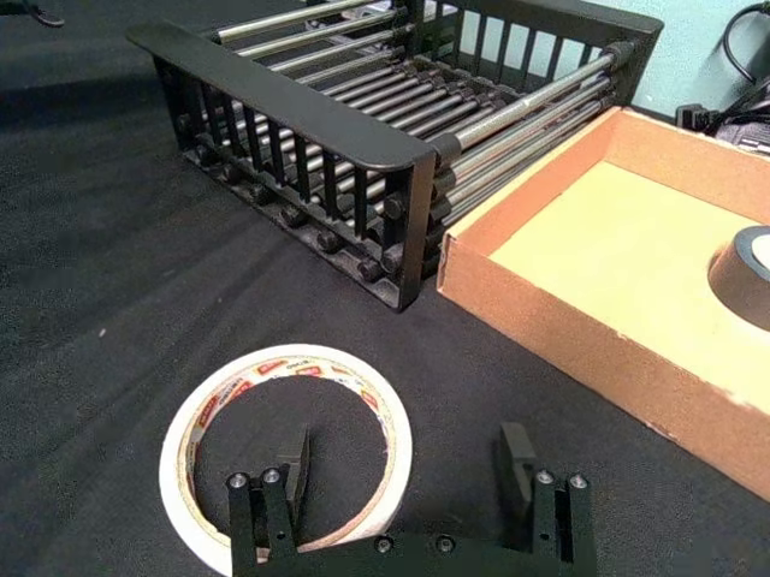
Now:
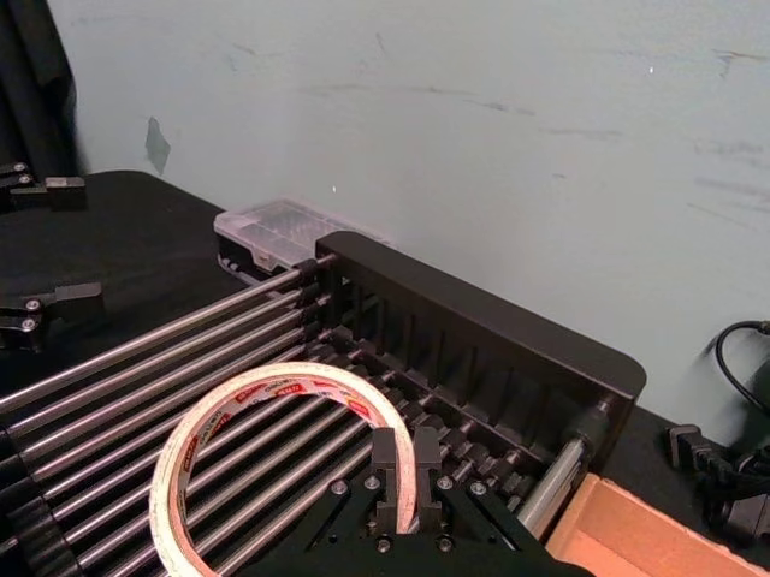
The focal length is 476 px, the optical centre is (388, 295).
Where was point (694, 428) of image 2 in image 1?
[697, 105]
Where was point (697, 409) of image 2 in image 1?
[702, 101]
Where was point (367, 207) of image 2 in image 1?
out of view
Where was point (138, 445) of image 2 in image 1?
hidden
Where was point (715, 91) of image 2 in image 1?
out of view
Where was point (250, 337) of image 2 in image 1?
[359, 42]
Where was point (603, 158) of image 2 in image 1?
out of view
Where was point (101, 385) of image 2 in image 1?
[270, 45]
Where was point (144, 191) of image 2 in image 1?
out of view
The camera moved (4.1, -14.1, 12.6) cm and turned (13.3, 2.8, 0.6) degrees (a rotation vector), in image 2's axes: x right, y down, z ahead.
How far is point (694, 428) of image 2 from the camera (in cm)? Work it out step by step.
Same point in image 1: (697, 105)
Lens distortion: small
Without the rotation = (697, 105) rotated by (-13.3, -2.8, -0.6) degrees = (646, 225)
Disparity in y = 225 − 428 = -203 px
Pixels from centre = 225 − 295 = -70 px
Depth = (focal length × move down − pixels from centre × move ahead) / disparity = (476 × (-14.1) − (-70) × 12.6) / (-203) = (-6711.6 − (-882)) / (-203) = -5829.6 / (-203) = 28.7 cm
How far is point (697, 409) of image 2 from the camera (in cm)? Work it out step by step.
Same point in image 1: (702, 101)
Lens distortion: small
Without the rotation = (702, 101) rotated by (-13.3, -2.8, -0.6) degrees = (650, 222)
Disparity in y = 222 − 409 = -187 px
Pixels from centre = 222 − 295 = -73 px
Depth = (focal length × move down − pixels from centre × move ahead) / disparity = (476 × (-14.1) − (-73) × 12.6) / (-187) = (-6711.6 − (-919.8)) / (-187) = -5791.8 / (-187) = 31.0 cm
